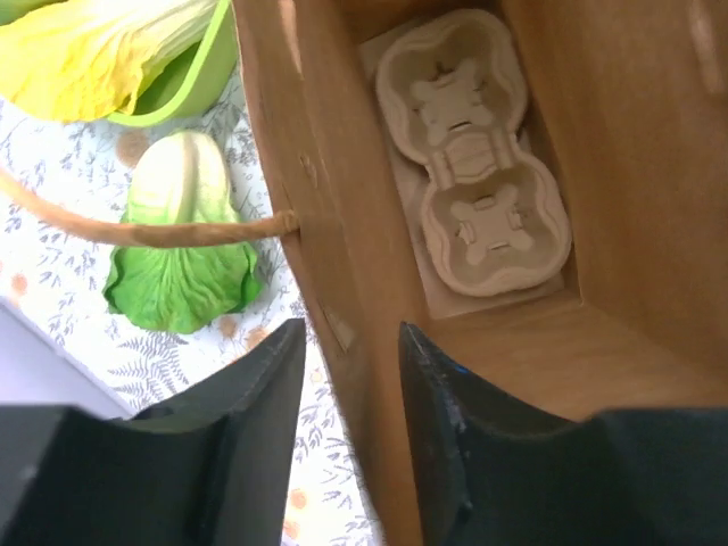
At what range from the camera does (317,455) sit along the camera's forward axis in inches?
17.89

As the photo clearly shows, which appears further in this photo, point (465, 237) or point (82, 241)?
point (82, 241)

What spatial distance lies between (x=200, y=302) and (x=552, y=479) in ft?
1.20

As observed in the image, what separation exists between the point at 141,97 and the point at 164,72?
0.04 meters

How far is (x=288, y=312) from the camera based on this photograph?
44.2cm

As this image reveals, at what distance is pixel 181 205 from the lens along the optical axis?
362mm

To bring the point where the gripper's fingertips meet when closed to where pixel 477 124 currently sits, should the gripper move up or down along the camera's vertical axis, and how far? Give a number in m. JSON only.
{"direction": "up", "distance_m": 0.139}

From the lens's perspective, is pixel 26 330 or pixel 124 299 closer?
pixel 124 299

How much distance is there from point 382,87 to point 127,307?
27.6 cm

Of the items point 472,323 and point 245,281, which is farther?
point 245,281

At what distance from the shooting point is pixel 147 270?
1.181ft

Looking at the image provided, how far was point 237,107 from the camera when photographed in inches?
16.85

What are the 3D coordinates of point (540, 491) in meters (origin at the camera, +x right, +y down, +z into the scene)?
(0.018, 0.021, 0.044)

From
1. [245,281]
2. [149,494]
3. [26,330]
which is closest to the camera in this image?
[149,494]

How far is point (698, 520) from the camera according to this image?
0.095ft

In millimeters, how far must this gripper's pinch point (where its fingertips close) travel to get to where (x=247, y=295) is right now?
276

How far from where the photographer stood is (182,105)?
0.36 m

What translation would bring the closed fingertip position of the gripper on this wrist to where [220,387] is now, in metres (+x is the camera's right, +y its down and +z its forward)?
(-0.025, 0.004, -0.061)

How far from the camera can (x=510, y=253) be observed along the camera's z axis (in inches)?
14.21

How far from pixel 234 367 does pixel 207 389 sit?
0.041 ft

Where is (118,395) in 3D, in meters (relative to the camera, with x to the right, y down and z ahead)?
(-0.270, 0.135, 0.506)

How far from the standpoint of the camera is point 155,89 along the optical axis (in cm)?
43.4

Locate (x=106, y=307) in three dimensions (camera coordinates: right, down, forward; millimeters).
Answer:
(-277, 34, 494)

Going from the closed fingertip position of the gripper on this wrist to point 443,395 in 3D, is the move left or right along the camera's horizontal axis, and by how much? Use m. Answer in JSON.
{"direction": "right", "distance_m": 0.018}

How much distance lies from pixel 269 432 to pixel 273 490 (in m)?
0.02

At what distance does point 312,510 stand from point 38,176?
0.47 m

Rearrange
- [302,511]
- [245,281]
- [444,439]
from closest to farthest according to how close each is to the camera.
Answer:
[444,439] → [245,281] → [302,511]
